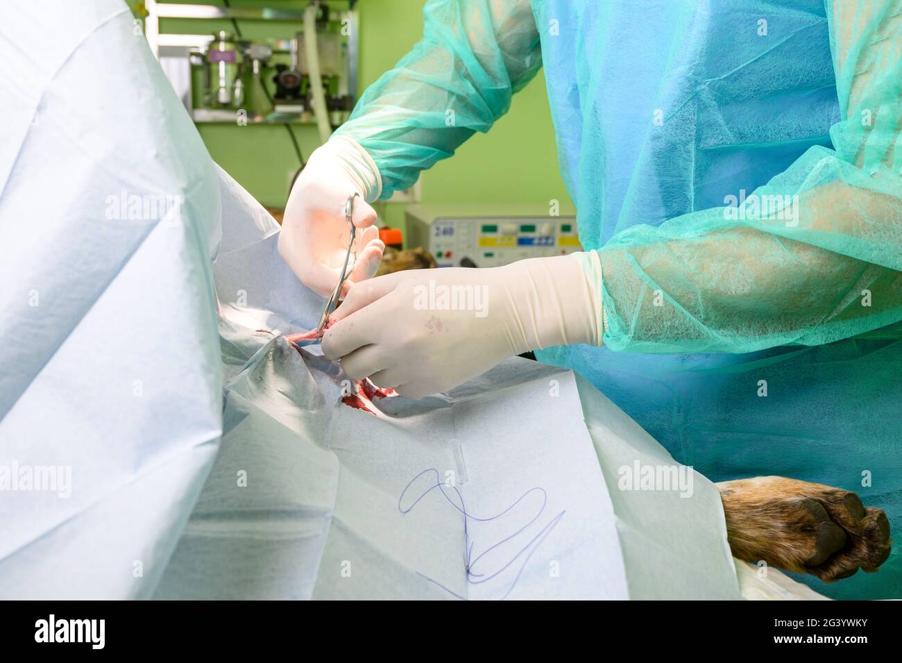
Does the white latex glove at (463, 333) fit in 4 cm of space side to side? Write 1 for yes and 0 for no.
0

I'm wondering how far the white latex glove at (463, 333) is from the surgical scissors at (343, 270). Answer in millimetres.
about 139 mm

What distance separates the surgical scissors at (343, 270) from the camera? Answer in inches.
about 37.9 in

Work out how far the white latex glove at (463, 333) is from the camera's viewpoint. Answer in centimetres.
about 88.1 cm

